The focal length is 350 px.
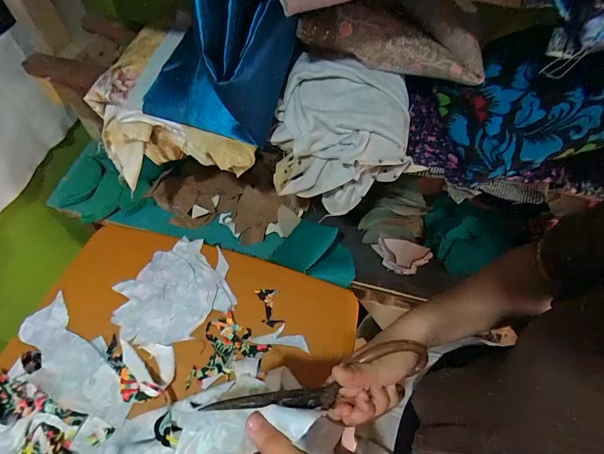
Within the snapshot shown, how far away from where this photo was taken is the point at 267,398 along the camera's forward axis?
11.24 inches

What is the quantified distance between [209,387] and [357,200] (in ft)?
1.112

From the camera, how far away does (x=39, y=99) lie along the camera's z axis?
0.714 m

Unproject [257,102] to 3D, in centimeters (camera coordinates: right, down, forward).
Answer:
(-6.1, -17.1, 48.2)

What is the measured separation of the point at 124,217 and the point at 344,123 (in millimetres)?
521

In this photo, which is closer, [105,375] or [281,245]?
[105,375]

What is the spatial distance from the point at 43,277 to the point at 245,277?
1.905 feet

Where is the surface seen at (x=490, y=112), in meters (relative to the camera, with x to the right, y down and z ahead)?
(0.248, -0.150, 0.462)

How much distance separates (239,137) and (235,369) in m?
0.327

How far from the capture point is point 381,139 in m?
0.452

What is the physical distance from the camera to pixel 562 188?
497 millimetres

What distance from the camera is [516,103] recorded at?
1.486 feet

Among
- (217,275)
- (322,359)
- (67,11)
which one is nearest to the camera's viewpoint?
(322,359)

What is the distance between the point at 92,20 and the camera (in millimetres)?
680

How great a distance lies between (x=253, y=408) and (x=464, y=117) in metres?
0.439

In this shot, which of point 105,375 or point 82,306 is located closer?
point 105,375

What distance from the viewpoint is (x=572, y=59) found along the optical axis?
338 millimetres

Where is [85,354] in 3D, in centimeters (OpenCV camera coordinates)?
(-30.5, 17.9, 49.4)

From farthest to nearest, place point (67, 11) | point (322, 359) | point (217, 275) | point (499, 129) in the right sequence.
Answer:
point (67, 11) → point (217, 275) → point (322, 359) → point (499, 129)

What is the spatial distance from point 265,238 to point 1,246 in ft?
1.821

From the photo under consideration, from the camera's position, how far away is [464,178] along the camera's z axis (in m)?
0.472

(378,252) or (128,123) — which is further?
(378,252)

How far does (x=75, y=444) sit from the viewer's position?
440 millimetres
